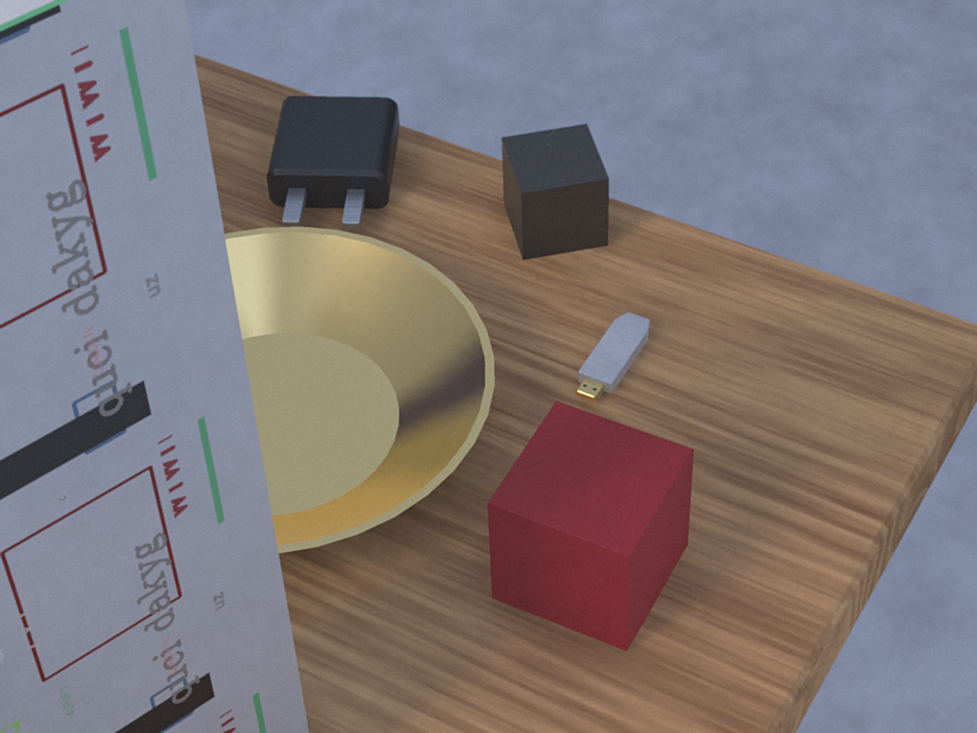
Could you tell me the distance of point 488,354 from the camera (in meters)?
0.655

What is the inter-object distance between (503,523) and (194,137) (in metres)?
0.219

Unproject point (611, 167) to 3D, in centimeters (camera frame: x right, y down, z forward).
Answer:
(12.5, -20.1, 201.2)

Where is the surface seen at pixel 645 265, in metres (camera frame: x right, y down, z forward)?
(0.057, -0.037, 0.719)

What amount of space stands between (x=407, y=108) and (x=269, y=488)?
147.6 centimetres

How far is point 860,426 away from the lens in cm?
66.1

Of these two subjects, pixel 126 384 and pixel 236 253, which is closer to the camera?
pixel 126 384

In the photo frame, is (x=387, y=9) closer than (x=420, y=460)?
No

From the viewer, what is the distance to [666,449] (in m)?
0.595

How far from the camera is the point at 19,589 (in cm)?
43.9

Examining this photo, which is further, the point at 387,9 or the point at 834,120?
the point at 387,9

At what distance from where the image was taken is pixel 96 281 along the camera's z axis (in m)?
0.401

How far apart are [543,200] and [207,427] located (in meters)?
0.278

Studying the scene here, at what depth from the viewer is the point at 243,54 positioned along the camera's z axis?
85.12 inches

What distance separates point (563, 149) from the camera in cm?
71.6

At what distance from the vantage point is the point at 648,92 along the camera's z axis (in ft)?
6.872

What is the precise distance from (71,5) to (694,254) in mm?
394
